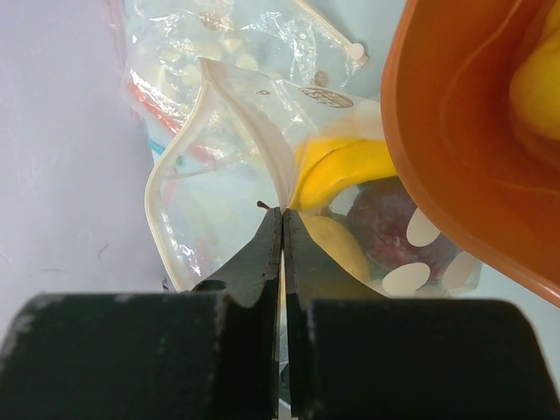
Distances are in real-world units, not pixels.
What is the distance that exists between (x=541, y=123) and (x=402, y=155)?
0.103 metres

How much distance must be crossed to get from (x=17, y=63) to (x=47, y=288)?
40.7 cm

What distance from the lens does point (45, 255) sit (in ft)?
2.125

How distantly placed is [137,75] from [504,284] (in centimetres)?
66.4

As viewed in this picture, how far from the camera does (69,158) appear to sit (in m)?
0.676

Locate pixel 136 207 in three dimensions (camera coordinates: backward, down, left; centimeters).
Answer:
(-77.1, -0.9, 32.2)

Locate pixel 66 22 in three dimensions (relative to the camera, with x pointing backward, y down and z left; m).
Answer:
(-0.674, -0.365, 0.418)

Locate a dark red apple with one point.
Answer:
(385, 219)

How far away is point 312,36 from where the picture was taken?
0.391 m

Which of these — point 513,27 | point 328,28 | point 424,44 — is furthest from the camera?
point 328,28

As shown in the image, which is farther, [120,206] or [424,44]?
[120,206]

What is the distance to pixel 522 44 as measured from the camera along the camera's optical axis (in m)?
0.229

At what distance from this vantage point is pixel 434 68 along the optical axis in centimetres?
18.2

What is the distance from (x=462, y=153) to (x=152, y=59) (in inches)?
22.55

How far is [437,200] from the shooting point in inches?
6.89

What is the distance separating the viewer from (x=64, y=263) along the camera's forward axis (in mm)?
670

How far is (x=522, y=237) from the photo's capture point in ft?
0.624

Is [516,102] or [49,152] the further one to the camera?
[49,152]
